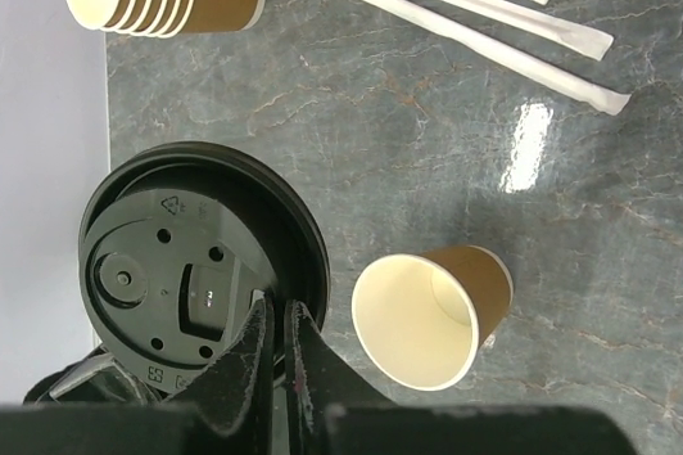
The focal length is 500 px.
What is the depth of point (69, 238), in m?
0.819
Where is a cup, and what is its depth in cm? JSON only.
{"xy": [428, 307], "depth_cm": 38.6}
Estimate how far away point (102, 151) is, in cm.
81.4
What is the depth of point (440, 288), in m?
0.393
